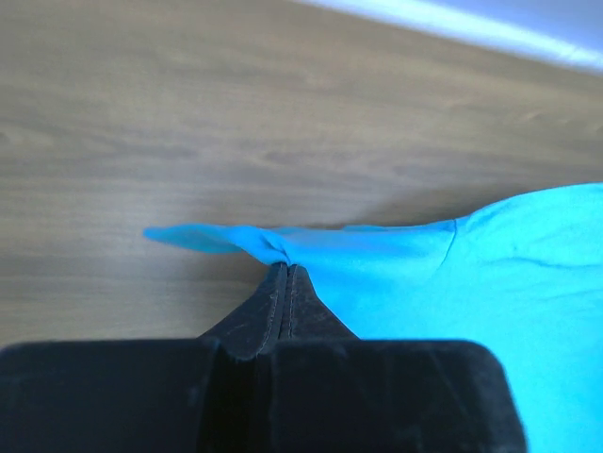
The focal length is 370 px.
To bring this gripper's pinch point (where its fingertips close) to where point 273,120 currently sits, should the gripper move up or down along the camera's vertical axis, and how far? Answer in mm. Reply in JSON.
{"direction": "up", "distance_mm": 111}

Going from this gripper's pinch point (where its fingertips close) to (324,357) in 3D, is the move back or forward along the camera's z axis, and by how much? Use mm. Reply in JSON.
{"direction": "back", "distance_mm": 117}

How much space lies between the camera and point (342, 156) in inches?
12.99

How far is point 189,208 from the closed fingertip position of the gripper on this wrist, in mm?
174

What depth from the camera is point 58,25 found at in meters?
0.273

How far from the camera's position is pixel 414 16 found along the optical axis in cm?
35.0

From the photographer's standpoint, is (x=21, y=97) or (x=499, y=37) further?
(x=499, y=37)

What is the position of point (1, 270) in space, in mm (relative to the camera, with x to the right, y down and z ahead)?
(-219, 28, 264)

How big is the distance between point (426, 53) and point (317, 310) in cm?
34.1

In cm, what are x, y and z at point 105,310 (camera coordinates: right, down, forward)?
(-15.3, 6.1, 28.1)

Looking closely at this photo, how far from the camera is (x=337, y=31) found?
12.97 inches

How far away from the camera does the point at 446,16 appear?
1.178 ft

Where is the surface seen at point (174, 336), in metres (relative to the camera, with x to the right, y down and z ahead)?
(-0.104, 0.084, 0.294)

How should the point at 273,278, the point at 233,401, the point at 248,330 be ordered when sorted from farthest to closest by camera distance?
the point at 273,278 → the point at 248,330 → the point at 233,401

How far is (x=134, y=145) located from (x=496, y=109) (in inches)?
13.55

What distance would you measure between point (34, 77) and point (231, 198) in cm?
16.7

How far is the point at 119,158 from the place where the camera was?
0.931 feet

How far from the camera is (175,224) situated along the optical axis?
0.965 ft

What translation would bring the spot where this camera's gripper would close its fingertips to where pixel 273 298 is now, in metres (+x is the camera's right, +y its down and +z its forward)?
(-0.003, 0.002, -0.046)

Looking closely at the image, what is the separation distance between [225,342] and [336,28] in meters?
0.330

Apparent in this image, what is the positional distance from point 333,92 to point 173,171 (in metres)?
0.154

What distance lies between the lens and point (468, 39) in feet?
1.198

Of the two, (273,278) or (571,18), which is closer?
(273,278)

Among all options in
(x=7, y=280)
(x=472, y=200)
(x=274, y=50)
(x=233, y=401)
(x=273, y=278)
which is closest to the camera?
(x=233, y=401)

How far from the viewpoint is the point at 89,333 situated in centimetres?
27.8

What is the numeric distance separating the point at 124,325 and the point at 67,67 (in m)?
0.200

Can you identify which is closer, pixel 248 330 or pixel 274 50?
pixel 248 330
